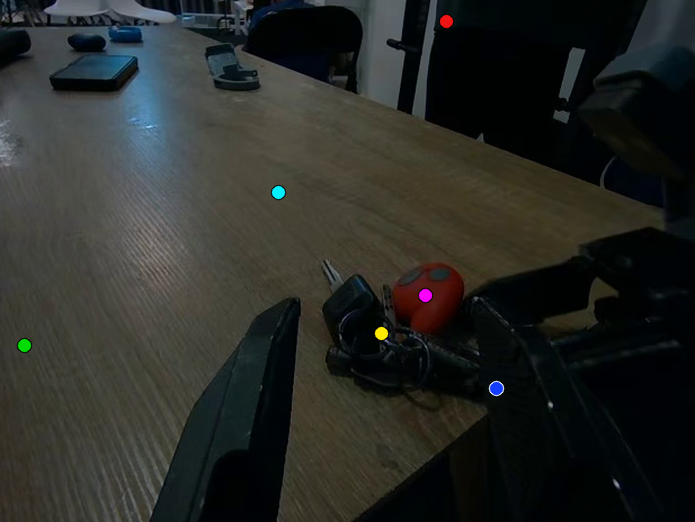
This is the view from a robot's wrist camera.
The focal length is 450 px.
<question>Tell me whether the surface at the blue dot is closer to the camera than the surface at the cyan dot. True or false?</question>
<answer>true</answer>
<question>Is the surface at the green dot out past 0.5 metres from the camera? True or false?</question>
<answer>false</answer>
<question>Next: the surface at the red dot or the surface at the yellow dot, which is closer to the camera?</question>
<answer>the surface at the yellow dot</answer>
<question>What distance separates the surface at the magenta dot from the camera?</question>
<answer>0.243 metres</answer>
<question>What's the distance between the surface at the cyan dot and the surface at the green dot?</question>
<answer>0.212 metres</answer>
